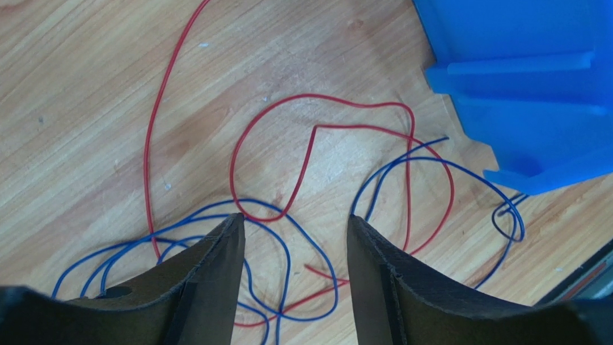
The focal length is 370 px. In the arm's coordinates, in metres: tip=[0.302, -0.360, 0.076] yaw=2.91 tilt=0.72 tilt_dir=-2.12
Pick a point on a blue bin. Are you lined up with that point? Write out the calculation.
Blue bin: at (540, 35)
Going straight down, the gripper lands at: (266, 191)
Offset right in the image ≈ 0.090 m
Offset up in the image ≈ 0.076 m
Image right, in the arm's axes = (cos(yaw), sin(yaw)) = (cos(2.91), sin(2.91)) = (-0.973, 0.230)
Image up, in the arm's axes = (-sin(yaw), cos(yaw)) = (-0.230, -0.973)
Move = offset right · image right + offset up · image up = 0.090 · (-0.973, 0.230) + 0.076 · (-0.230, -0.973) = (-0.105, -0.053) m
New position = tip + move = (0.302, -0.360) + (-0.105, -0.053) = (0.197, -0.413) m
Length of the move = √((-0.105)² + (-0.053)²) = 0.118 m
Lined up (within 0.02 m)? 0.118 ≥ 0.02, so no
